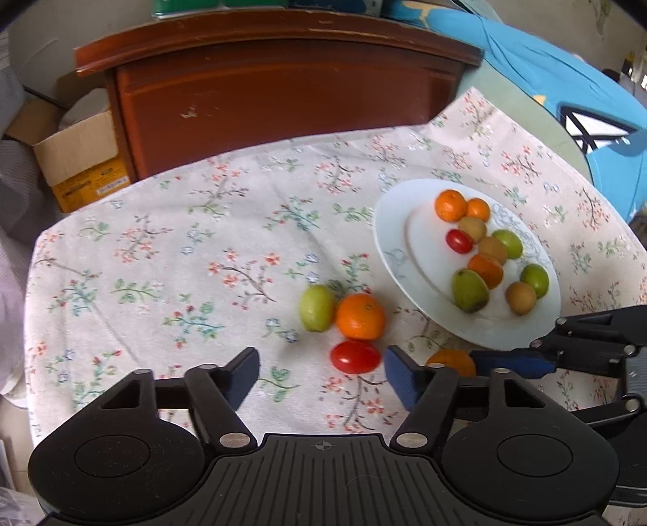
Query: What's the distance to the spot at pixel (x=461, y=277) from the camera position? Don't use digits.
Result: Twenty-one centimetres.
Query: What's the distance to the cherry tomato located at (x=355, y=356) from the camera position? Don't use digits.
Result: Seventeen centimetres.
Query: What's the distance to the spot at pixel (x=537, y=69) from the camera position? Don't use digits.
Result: Twenty-five centimetres.
